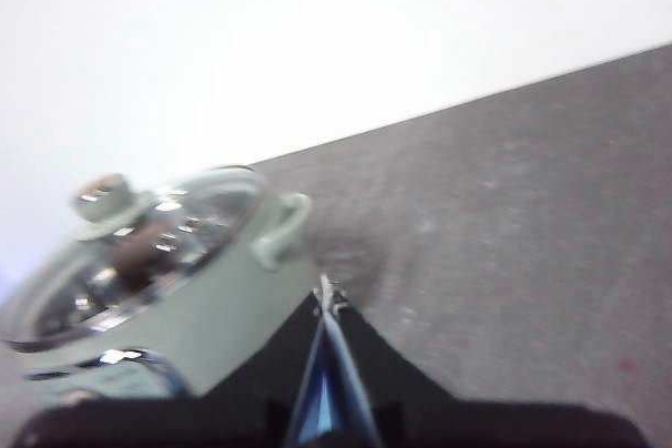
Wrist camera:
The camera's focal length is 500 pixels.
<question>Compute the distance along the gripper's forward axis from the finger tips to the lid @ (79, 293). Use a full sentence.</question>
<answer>The approach depth from the fingertips to the lid @ (79, 293) is about 297 mm.</answer>
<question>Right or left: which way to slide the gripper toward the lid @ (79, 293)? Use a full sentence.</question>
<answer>Aligning the TCP with the lid @ (79, 293) requires a shift to the left.</answer>
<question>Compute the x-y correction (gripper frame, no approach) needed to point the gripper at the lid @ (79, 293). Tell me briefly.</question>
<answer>Move 232 mm left and 176 mm down.</answer>
